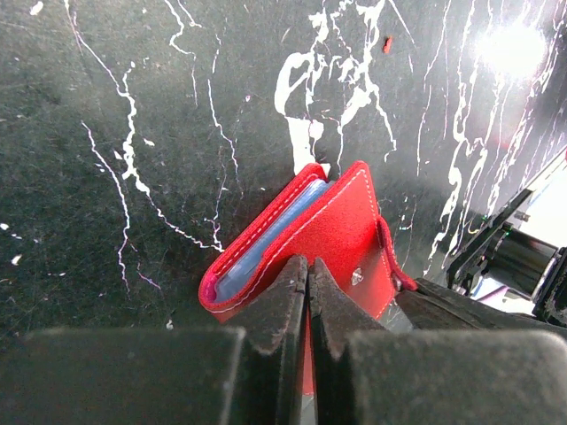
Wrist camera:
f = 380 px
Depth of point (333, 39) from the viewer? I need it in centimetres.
about 13.3 cm
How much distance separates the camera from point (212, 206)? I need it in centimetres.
about 12.7 cm
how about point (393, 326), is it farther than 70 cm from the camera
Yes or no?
no
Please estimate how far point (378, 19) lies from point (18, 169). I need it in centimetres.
about 12.8 cm
